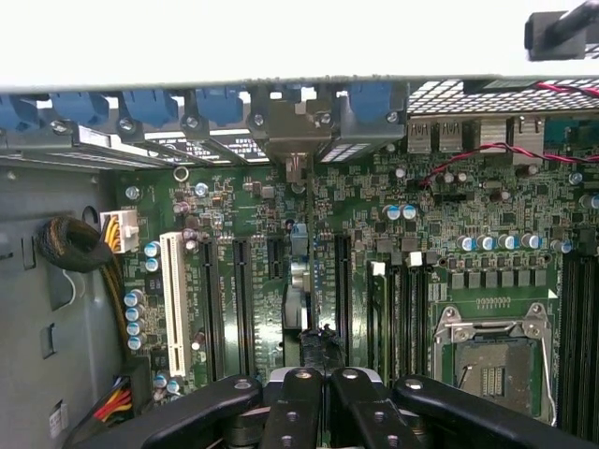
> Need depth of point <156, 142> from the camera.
12.4 cm
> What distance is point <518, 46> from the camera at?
7.3 cm
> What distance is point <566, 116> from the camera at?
19.4 cm
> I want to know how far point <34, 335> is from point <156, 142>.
10.9 cm
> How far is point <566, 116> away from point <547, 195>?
5.1 cm
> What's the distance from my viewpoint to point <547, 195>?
22.5 cm
